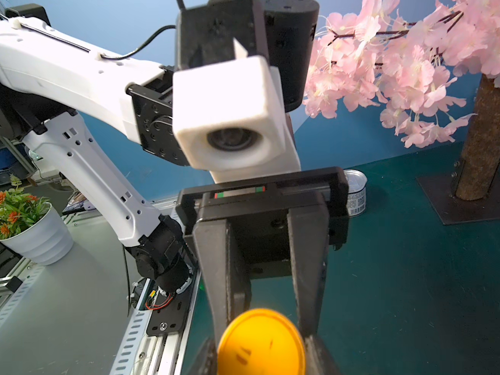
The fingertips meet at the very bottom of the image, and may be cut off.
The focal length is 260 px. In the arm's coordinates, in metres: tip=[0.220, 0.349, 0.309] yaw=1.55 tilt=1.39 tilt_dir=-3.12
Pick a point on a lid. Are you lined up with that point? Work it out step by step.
Lid: at (260, 348)
Going straight down, the gripper lands at: (258, 355)
Error right in the picture: about 0.002 m
Error up in the picture: about -0.002 m
Picture right, in the arm's axes = (cos(yaw), sin(yaw)) = (cos(1.55), sin(1.55)) = (0.021, 1.000)
Picture up, in the arm's axes = (-sin(yaw), cos(yaw)) = (-1.000, 0.021)
Move = error right * picture right + error up * picture up = 0.002 * (0.021, 1.000) + (-0.002) * (-1.000, 0.021) = (0.002, 0.002) m
Target = tip + move = (0.220, 0.349) + (0.002, 0.002) = (0.222, 0.351) m
Distance to move = sqrt(0.002^2 + 0.002^2) = 0.003 m
Lined up (within 0.02 m)? 0.003 < 0.02, so yes
